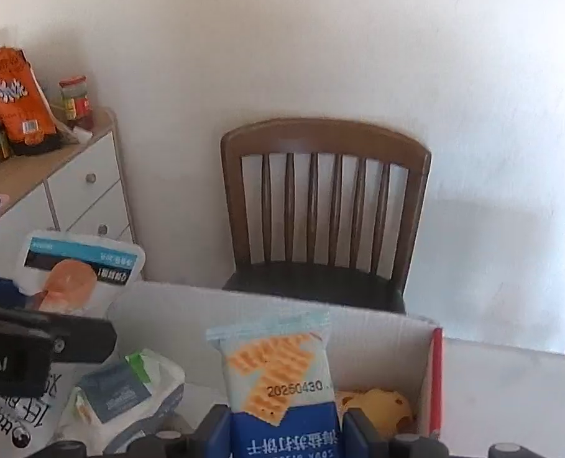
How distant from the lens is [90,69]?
3.312 feet

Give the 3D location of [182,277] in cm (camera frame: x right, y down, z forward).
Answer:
(-28.1, 13.2, 127.3)

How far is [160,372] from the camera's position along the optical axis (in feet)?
1.044

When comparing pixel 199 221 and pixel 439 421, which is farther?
pixel 199 221

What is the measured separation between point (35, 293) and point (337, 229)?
0.917 meters

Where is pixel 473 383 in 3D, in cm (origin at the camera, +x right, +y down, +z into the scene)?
(17.8, 13.8, 38.5)

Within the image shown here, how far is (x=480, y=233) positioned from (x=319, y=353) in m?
1.029

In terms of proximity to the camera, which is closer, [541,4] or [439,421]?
[439,421]

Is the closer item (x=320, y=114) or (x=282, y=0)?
(x=282, y=0)

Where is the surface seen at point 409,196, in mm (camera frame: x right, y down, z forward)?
(269, -75, 964)

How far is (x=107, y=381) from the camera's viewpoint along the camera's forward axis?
12.43 inches

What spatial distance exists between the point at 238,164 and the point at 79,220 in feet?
1.200

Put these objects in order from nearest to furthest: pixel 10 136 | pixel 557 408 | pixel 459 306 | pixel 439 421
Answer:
pixel 439 421
pixel 557 408
pixel 10 136
pixel 459 306

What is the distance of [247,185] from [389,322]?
78.1cm

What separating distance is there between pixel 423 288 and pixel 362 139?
17.57 inches

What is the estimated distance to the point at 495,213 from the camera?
40.43 inches

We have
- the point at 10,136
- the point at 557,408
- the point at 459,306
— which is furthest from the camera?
the point at 459,306

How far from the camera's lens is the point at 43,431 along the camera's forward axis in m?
0.151

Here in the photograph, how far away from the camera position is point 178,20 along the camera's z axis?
92.8 cm

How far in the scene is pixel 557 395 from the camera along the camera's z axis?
365 mm

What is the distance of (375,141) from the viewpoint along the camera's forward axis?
950mm

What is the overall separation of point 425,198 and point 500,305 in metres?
0.389

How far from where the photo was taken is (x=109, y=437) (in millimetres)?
277
